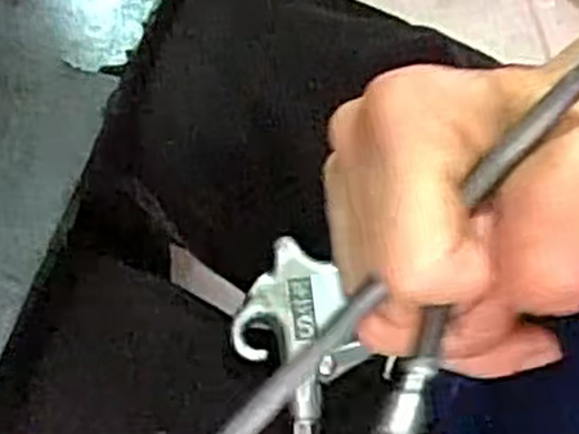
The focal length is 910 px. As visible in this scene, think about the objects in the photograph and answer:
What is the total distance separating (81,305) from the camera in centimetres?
41.7

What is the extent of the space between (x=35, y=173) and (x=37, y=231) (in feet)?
0.073

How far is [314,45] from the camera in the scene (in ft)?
1.428

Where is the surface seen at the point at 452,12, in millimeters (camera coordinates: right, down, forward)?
(191, -242, 1076)

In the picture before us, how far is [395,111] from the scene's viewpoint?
0.214 m

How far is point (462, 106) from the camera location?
0.698ft

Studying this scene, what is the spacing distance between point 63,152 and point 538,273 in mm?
194

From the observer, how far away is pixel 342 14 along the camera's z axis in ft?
1.475

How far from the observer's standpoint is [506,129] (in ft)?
0.699

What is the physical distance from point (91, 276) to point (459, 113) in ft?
0.822

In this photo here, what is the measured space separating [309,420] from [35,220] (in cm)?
14.6

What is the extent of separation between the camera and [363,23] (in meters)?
0.450

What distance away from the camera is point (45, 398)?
40.6 centimetres

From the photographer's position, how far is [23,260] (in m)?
0.321

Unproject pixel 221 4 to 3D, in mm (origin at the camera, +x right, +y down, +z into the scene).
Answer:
(-32, -101, 426)

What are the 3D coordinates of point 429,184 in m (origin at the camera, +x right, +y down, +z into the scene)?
(0.031, -0.008, 0.207)

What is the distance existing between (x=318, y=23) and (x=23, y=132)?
0.169 metres
